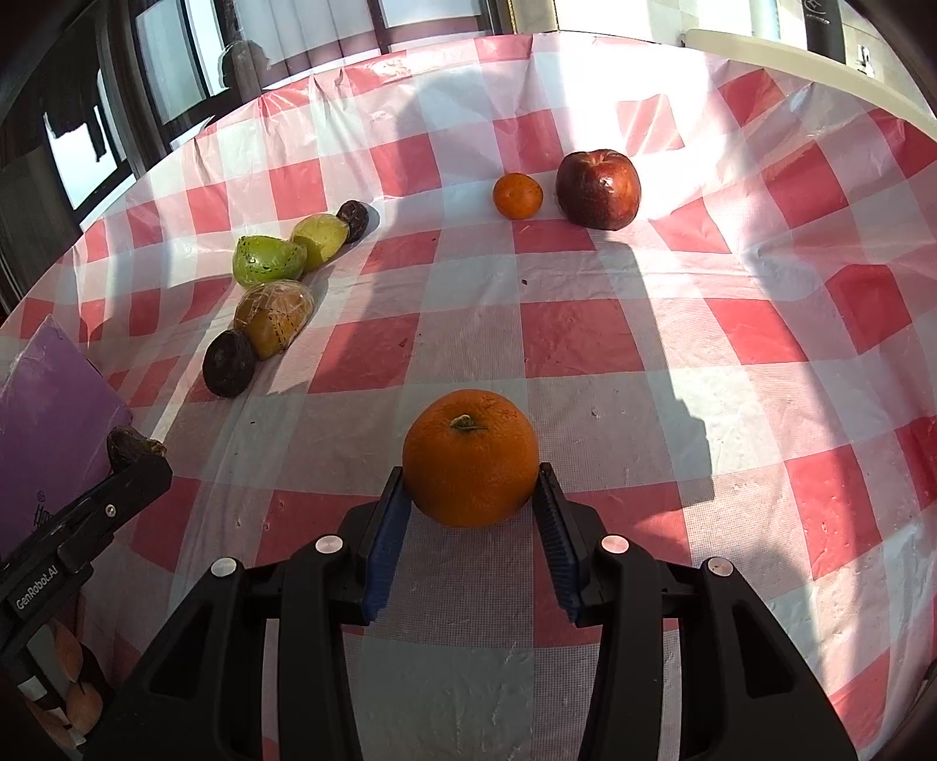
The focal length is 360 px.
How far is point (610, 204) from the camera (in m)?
0.216
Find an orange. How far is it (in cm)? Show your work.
Position in the image: (469, 448)
Opposite edges: (402, 458), (538, 458)
Apparent span = 538 − 402 = 136 px
Actual span ≈ 4.1 cm
Distance = focal length × actual span / apparent span = 360 × 4.1 / 136 = 10.9 cm
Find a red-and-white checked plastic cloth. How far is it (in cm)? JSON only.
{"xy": [720, 371], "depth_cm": 14.5}
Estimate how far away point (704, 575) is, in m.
0.061
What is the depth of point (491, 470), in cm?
9.9
